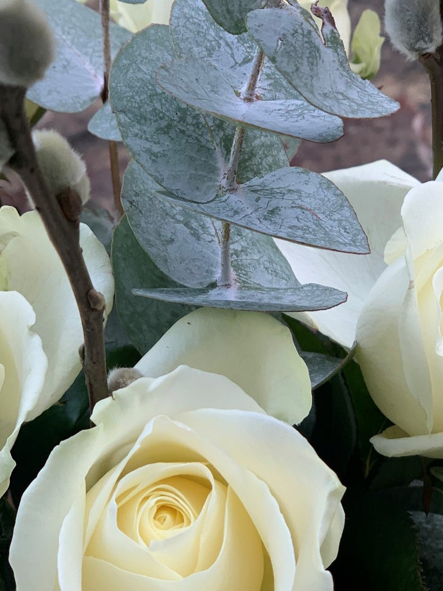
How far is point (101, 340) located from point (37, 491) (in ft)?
0.12

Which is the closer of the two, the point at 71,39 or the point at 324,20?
the point at 324,20

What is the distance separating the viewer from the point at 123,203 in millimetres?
290

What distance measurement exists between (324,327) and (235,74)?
0.28ft

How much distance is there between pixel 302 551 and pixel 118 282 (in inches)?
4.2

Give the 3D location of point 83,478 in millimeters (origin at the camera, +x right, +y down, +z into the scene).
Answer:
(-33, 44, 244)

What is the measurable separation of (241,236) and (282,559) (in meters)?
0.11

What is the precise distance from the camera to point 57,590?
0.24m

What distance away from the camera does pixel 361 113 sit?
0.78 feet

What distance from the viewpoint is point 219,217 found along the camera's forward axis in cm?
25

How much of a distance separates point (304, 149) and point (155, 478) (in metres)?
0.69

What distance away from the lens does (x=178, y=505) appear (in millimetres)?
257

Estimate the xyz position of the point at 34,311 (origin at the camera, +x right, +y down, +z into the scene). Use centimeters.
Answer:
(-5, 0, 30)

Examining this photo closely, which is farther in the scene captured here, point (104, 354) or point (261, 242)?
point (261, 242)

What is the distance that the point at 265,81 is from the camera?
277mm

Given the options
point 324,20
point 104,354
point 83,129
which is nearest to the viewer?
point 104,354

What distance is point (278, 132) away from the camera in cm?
24

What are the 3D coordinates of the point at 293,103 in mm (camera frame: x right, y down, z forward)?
(19, -51, 266)

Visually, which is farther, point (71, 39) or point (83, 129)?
point (83, 129)

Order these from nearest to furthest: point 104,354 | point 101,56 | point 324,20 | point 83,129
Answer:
point 104,354 < point 324,20 < point 101,56 < point 83,129

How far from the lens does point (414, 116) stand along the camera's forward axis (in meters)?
0.92

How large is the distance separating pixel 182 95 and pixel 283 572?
0.12 m

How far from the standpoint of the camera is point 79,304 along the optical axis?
0.70 feet
